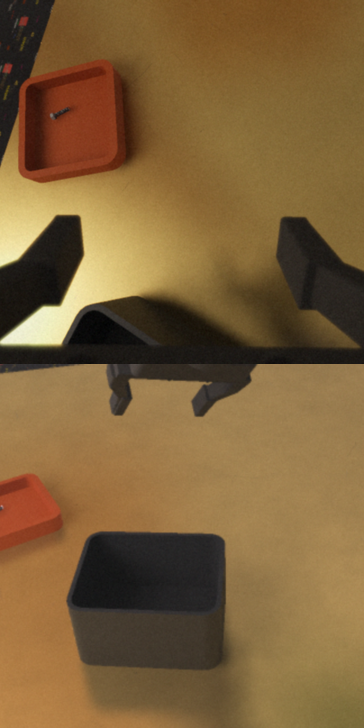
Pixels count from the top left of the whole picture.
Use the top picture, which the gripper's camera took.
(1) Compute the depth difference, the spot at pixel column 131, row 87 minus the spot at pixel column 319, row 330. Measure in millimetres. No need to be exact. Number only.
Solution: 83
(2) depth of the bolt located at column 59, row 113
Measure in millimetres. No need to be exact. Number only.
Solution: 337
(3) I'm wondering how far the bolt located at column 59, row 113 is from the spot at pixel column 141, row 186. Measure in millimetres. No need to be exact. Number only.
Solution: 110
